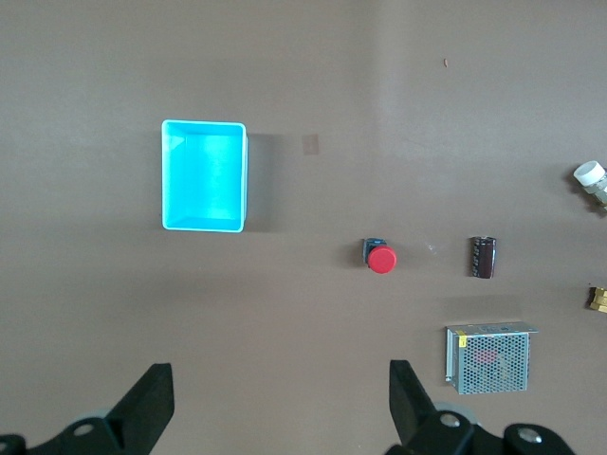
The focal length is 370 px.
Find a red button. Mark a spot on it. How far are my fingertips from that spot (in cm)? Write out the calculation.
Where the fingertips would meet: pixel (283, 370), depth ~ 16.4 cm
Red button: pixel (382, 256), depth ~ 49.8 cm
Forward = object depth - fingertip depth = 49.8 - 16.4 = 33.4 cm
Right of the fingertips ~ 11.3 cm
Down from the fingertips ~ -2.9 cm
Straight-line distance = sqrt(forward**2 + right**2 + down**2) = sqrt(33.4**2 + 11.3**2 + (-2.9)**2) = 35.4 cm
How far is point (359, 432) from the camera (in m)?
0.62
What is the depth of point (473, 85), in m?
0.54
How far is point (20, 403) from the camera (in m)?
0.60
